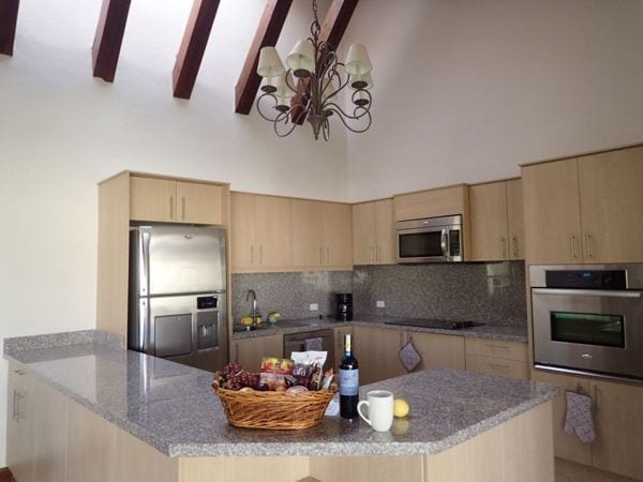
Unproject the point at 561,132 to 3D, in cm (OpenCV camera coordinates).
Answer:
(193, -88, 374)

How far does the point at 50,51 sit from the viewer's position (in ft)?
11.4

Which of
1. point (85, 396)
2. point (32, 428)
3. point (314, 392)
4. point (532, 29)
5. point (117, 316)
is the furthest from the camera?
point (532, 29)

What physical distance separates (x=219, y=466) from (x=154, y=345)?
1957mm

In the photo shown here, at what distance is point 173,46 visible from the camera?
412 centimetres

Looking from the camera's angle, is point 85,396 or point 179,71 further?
point 179,71

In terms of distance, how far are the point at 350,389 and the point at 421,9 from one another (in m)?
4.52

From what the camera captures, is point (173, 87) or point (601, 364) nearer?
point (601, 364)

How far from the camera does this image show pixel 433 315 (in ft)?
14.9

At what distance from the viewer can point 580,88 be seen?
3.63 meters

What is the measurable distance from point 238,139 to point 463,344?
281 cm

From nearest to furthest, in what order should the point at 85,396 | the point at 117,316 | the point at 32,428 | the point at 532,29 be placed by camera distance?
the point at 85,396, the point at 32,428, the point at 117,316, the point at 532,29

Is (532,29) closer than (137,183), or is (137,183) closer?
(137,183)

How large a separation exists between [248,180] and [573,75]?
297 centimetres

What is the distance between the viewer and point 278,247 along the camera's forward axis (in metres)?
4.41

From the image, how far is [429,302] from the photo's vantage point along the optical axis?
181 inches

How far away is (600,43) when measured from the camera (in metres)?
3.53

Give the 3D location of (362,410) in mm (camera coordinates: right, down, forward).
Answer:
(139, 572, 1559)

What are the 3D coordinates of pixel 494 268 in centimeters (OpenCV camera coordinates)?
(154, 24, 412)

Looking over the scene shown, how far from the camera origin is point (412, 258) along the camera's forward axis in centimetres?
433

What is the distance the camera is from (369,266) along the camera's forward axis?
523 cm

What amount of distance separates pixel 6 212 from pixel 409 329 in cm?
323

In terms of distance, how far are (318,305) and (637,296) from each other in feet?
9.89
